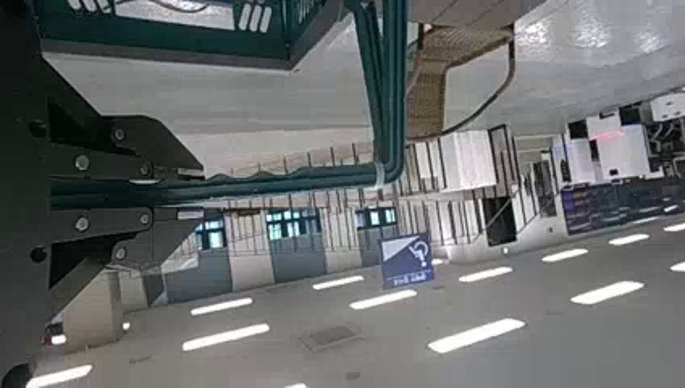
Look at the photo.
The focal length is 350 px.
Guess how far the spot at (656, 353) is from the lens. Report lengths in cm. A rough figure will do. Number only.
305
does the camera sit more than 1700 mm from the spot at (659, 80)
Yes.
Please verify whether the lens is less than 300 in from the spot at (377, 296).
Yes.
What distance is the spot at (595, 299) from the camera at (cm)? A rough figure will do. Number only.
440
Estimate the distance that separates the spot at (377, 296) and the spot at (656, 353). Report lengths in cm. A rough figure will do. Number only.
374
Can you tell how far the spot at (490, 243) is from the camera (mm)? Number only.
7270
